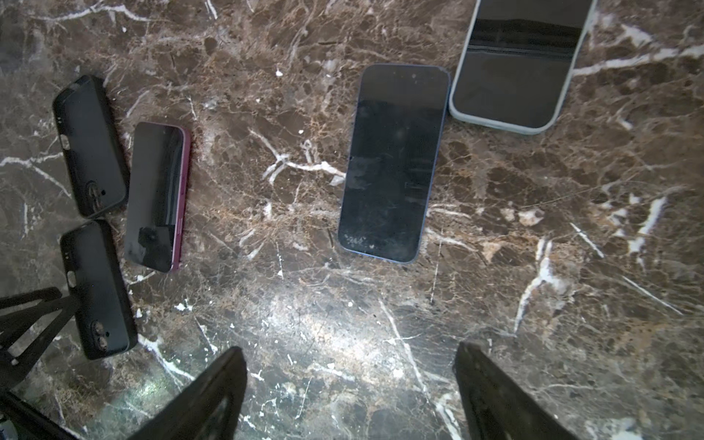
Question: Move the end effector until it points at the pale case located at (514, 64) — how far in each direction, sideways and vertical in centimeters? No need to be exact.
Answer: 12 to the right / 10 up

Question: Is the blue-edged phone leftward or rightward of the gripper?
Answer: right

Question: in gripper-cam coordinates, is the blue-edged phone an up move or a down move?
Answer: up

Question: camera to the blue-edged phone distance pls
[centimeters] No need to be exact.
Answer: 20

